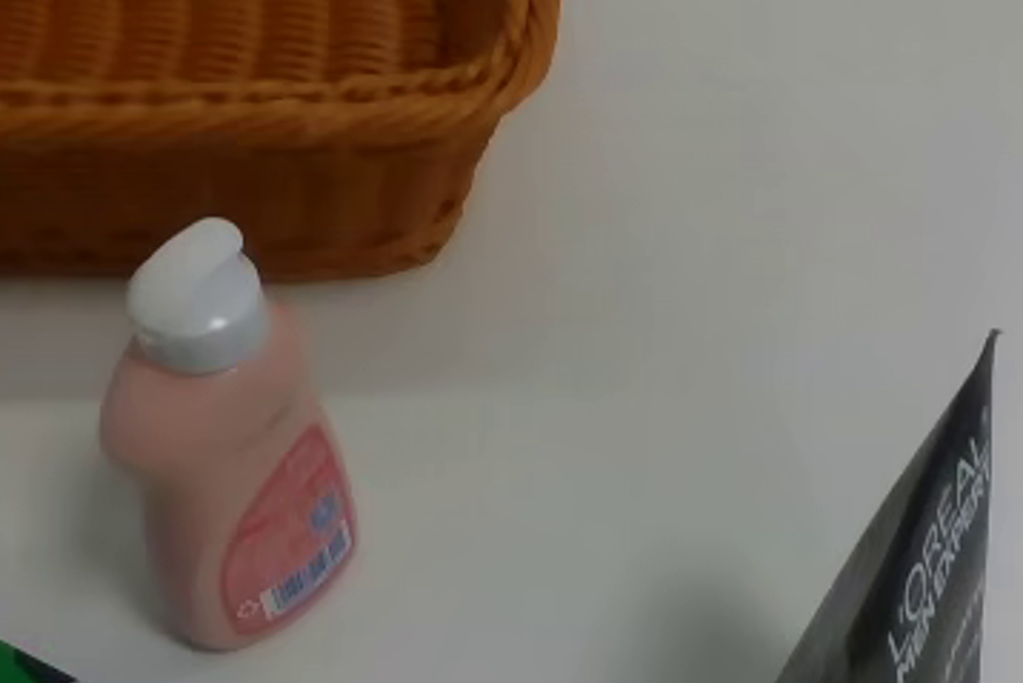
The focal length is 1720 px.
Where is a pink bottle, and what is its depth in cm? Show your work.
Pixel: (210, 415)
Opposite edges: (131, 471), (316, 394)
Size in the image = √((316 - 131)² + (471 - 394)²) = 200 px
True size ≈ 4.8 cm
Distance = focal length · true size / size in the image = 1720 · 4.8 / 200 = 41.3 cm
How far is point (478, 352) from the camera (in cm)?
50.1
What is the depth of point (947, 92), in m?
0.56
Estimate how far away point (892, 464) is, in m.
0.47
